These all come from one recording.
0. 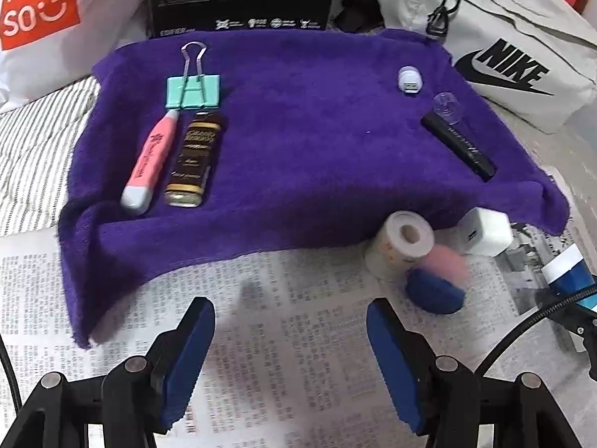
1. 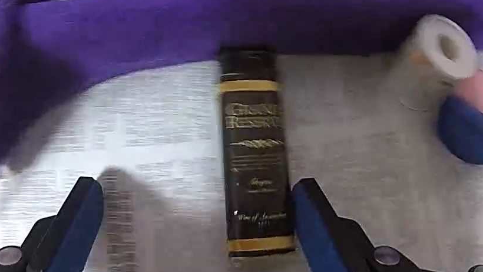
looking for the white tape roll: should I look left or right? right
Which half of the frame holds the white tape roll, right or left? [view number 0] right
